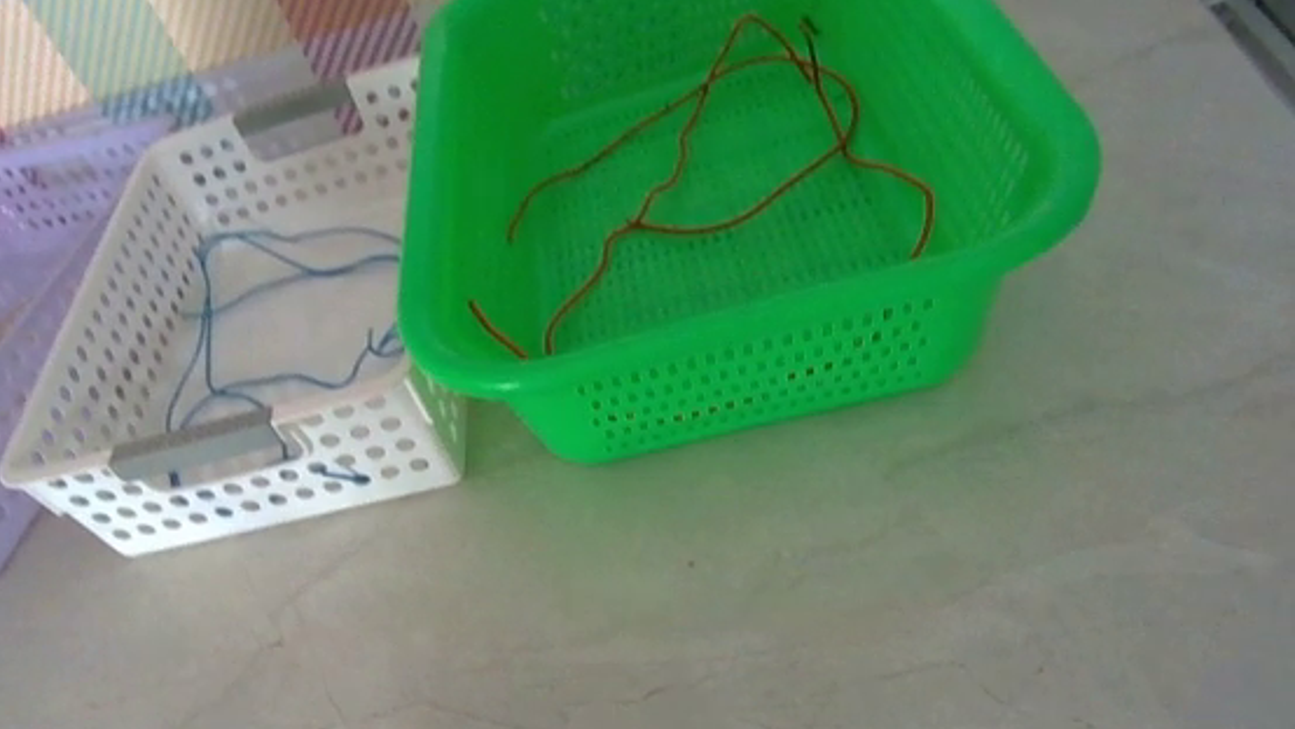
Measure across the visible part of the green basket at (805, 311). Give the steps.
Physical size ≈ 26.7 cm
Edges: (407, 239), (1063, 86)
Size in the image = √((1063 - 407)² + (239 - 86)²) = 674 px
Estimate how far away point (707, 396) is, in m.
0.37
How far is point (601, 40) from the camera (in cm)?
58.4
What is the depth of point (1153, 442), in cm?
34.7
